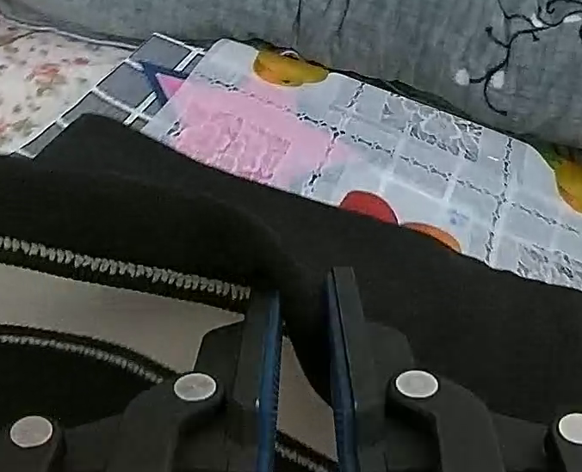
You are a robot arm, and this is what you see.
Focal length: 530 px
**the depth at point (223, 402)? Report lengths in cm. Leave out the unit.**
8.0

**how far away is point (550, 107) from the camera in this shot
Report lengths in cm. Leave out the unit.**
35.6

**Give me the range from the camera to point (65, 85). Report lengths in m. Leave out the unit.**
0.357

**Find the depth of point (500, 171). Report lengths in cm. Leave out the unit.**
36.0

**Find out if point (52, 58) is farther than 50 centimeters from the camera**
No

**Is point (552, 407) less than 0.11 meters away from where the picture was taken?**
No

